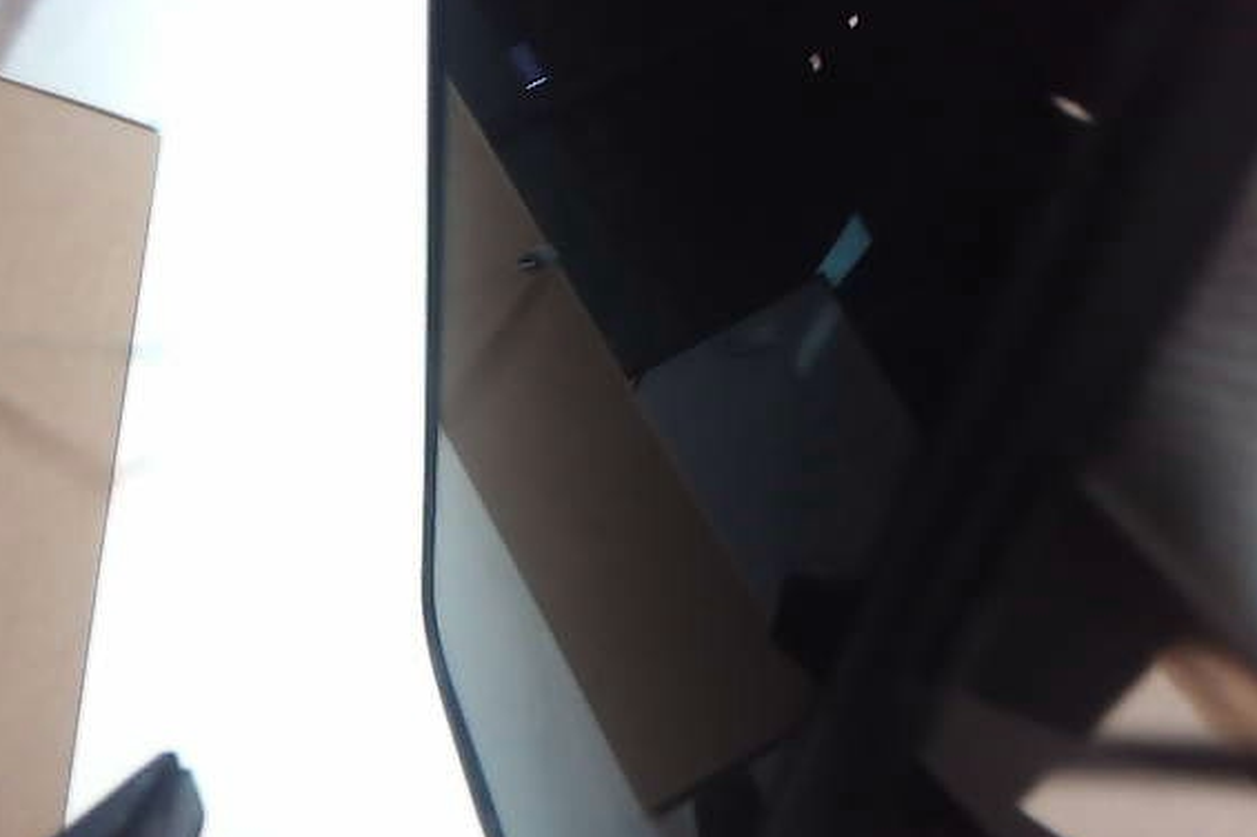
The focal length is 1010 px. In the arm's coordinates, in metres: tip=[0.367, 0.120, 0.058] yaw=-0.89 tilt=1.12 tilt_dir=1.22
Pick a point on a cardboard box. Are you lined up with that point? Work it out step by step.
Cardboard box: pixel (34, 180)
Spot straight below the gripper: (779, 788)
Error right in the picture ≈ -0.284 m
Error up in the picture ≈ 0.185 m
Picture right, in the arm's axes = (cos(yaw), sin(yaw)) = (cos(-0.89), sin(-0.89)) = (0.629, -0.777)
Picture up, in the arm's axes = (-sin(yaw), cos(yaw)) = (0.777, 0.629)
Move = error right · picture right + error up · picture up = -0.284 · (0.629, -0.777) + 0.185 · (0.777, 0.629) = (-0.035, 0.337) m
Goal = tip + move = (0.367, 0.120) + (-0.035, 0.337) = (0.332, 0.457) m
Distance to move = √((-0.035)² + 0.337²) = 0.339 m
Lined up (within 0.02 m)? 0.339 ≥ 0.02, so no
